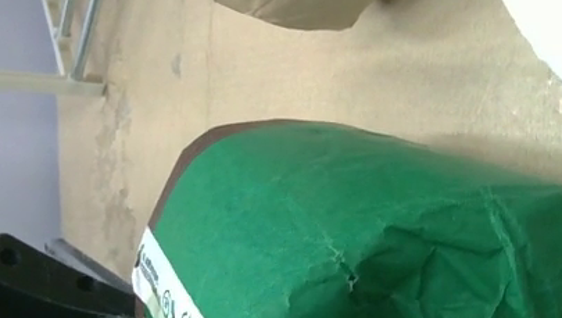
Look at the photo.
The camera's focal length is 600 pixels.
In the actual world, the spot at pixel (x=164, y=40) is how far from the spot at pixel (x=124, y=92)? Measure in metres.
0.092 metres
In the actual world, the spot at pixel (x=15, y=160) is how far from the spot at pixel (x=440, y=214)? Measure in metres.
0.694 metres
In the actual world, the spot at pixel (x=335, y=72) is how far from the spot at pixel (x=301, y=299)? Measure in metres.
0.191 metres
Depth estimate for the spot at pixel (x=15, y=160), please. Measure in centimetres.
71.5 centimetres
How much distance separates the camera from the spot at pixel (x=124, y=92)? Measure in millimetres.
520 millimetres
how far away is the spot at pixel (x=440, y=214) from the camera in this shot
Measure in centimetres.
11.1 centimetres
